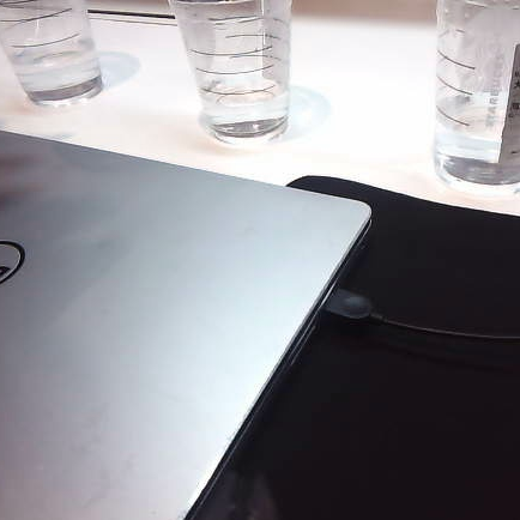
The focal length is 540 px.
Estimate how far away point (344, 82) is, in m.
0.461
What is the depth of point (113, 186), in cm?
31.1
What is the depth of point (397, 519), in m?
0.180
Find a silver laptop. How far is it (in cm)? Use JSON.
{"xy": [113, 304], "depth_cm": 23.9}
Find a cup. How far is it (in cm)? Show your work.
Position in the image: (46, 38)
Edges: (8, 56), (91, 36)
Size in the image = sqrt((91 - 8)**2 + (56 - 36)**2) = 85 px
Actual size ~ 6.5 cm
Distance from the camera = focal length * actual size / size in the image = 540 * 6.5 / 85 = 41.3 cm
